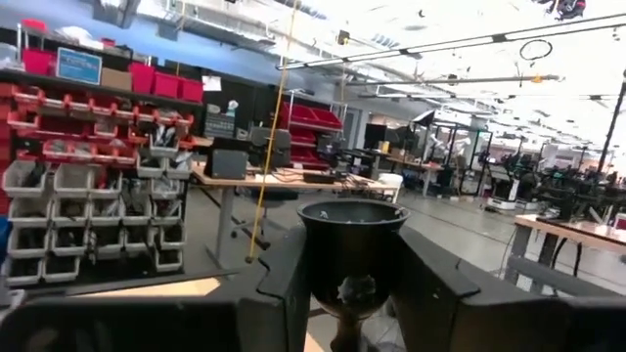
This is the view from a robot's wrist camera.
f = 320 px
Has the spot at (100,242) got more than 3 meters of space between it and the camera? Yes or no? No
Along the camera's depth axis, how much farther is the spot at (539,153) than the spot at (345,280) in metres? That's about 4.89 meters.
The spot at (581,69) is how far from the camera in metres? 4.27 meters from the camera.
